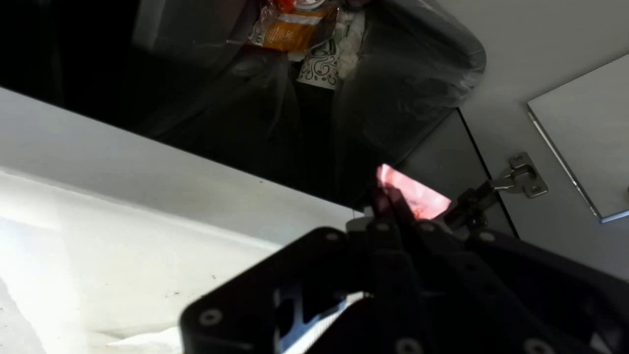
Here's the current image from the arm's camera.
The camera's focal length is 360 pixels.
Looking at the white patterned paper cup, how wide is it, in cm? 5.8 centimetres.
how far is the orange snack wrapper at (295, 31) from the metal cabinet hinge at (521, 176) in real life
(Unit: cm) 40.2 centimetres.
